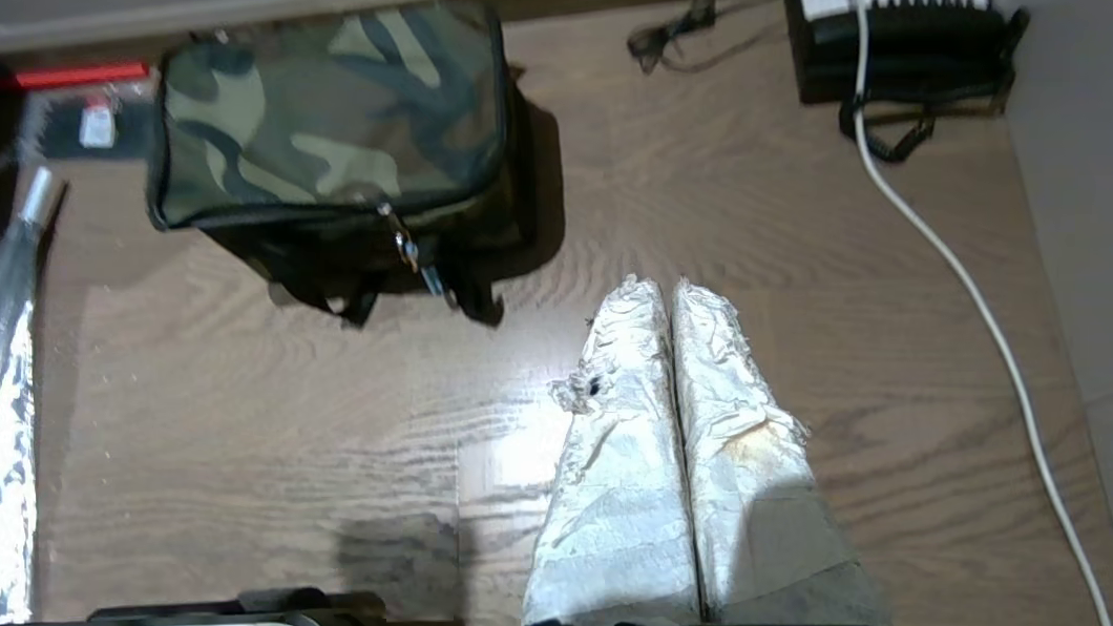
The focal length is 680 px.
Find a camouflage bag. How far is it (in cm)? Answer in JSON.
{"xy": [340, 161], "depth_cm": 57.7}
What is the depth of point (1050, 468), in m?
0.616
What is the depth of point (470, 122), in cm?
57.9
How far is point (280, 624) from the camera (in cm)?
40.0
